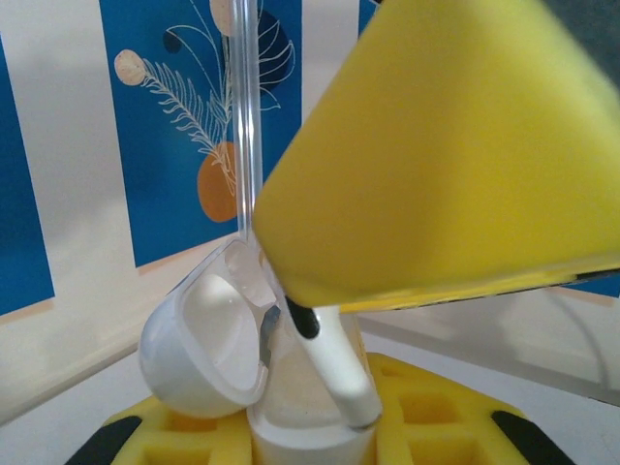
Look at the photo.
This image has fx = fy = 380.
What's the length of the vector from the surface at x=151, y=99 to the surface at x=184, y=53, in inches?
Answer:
4.2 inches
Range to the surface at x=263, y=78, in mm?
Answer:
750 millimetres
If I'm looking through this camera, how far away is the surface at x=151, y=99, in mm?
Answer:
604 millimetres
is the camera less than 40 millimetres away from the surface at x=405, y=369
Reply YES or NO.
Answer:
NO
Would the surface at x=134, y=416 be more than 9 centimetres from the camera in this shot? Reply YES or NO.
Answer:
NO
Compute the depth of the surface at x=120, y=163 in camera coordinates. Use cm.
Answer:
57.4 centimetres
